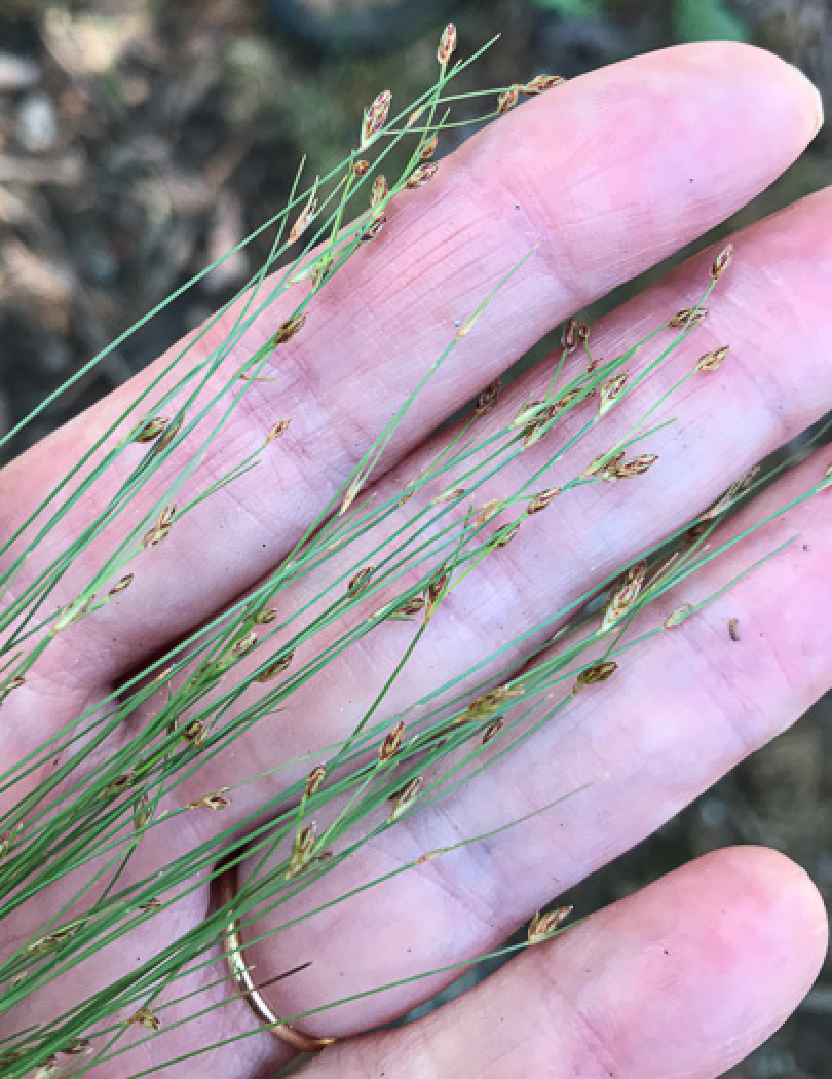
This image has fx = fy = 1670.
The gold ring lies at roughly 6.4 inches from the camera.
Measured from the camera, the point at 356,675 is 6.4 inches away.
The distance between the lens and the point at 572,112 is 6.3 inches.
